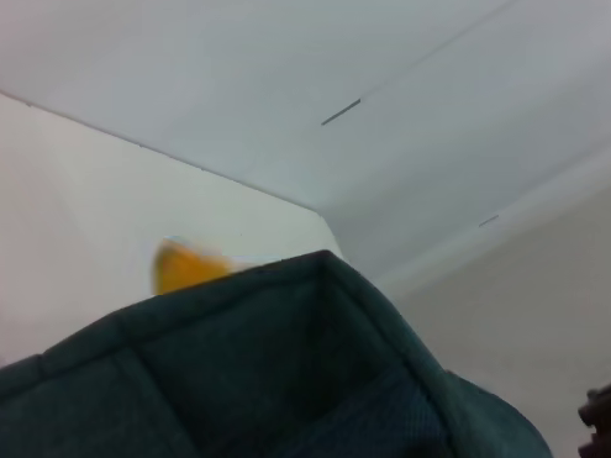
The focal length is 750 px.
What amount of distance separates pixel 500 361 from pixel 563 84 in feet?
2.754

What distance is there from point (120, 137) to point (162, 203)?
5.8cm

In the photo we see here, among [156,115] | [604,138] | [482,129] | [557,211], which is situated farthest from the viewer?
[557,211]

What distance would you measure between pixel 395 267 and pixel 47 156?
3.062 ft

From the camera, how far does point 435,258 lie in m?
1.408

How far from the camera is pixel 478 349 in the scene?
1562mm

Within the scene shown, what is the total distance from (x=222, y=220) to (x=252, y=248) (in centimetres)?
4.4

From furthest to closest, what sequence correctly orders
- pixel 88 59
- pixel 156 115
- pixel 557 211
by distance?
1. pixel 557 211
2. pixel 156 115
3. pixel 88 59

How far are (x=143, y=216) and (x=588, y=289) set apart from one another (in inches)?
46.12

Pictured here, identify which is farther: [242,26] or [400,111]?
[400,111]

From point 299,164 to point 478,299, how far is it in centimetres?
91.1

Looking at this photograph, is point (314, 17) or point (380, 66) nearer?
point (314, 17)

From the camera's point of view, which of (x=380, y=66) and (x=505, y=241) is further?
(x=505, y=241)

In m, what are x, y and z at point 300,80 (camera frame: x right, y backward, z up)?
(-0.004, -0.596, 0.118)

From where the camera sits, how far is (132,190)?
0.547m

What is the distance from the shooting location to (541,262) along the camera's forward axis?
1519 millimetres

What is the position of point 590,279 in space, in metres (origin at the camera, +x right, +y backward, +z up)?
(0.562, -1.489, -0.100)

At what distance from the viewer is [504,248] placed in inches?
60.69

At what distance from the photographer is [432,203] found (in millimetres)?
1067

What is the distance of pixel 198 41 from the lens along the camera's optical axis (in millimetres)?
494

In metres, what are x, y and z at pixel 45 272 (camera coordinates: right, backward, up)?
(-0.141, -0.412, -0.023)

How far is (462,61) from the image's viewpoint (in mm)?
678

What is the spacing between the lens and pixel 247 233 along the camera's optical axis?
0.693m
